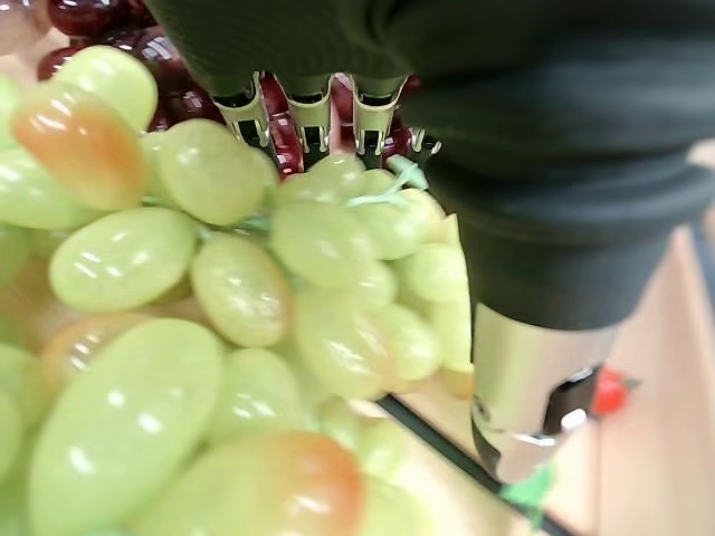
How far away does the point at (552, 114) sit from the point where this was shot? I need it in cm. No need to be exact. 4 cm
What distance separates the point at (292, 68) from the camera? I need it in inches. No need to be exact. 3 in
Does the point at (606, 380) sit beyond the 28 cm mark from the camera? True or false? false
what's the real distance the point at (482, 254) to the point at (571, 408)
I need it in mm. 41 mm
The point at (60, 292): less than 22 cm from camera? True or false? true
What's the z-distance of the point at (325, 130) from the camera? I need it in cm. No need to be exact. 15 cm
